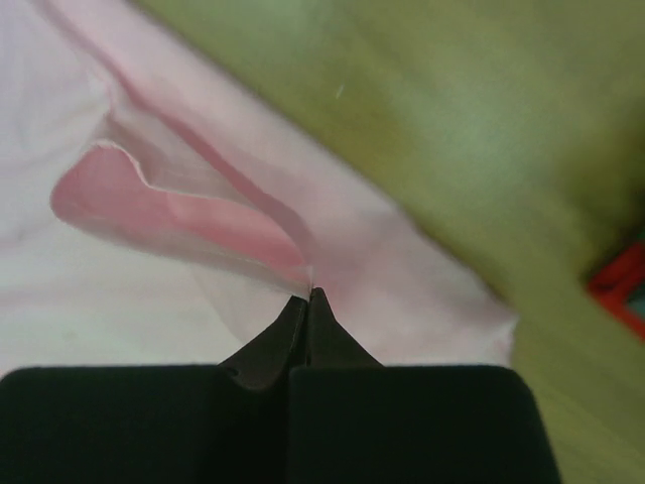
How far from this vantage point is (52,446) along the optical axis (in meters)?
0.030

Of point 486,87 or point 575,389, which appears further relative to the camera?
point 575,389

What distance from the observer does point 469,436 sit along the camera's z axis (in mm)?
30

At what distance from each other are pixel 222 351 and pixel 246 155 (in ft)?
0.435

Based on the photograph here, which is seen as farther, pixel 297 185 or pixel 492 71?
pixel 297 185

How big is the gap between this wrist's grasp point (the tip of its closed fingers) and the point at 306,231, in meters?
0.083

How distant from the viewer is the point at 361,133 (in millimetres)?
204

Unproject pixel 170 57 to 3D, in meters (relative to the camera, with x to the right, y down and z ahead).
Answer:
(-0.078, -0.094, 0.198)

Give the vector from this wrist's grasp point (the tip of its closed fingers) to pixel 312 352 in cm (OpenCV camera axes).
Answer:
(0.3, 0.4, -6.3)

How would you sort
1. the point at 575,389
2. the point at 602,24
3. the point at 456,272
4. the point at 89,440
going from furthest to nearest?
1. the point at 575,389
2. the point at 456,272
3. the point at 602,24
4. the point at 89,440

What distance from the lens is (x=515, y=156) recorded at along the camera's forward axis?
20.1 centimetres

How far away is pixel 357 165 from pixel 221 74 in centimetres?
8.3

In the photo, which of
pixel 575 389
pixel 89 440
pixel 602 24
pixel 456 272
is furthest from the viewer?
pixel 575 389

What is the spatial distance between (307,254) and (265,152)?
0.204 ft

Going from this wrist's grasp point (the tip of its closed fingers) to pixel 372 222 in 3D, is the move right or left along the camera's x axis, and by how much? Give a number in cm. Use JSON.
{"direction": "right", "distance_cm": 3.2}

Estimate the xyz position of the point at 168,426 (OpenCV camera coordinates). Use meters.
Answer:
(-0.012, 0.014, 0.031)

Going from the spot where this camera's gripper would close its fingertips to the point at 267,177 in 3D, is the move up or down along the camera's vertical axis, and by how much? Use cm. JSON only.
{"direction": "up", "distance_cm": 5.6}

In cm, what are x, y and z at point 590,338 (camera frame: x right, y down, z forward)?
(16.0, 5.7, 23.6)

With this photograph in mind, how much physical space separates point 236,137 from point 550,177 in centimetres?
16.6

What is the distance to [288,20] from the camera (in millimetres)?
187

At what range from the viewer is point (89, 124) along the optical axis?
21.5 centimetres

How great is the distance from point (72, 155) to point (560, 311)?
0.970 feet

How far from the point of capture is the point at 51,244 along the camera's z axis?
0.247 metres

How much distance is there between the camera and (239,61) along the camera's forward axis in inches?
7.73

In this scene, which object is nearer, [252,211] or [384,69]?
[384,69]

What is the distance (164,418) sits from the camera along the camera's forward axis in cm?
3.1

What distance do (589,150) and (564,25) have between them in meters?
0.060
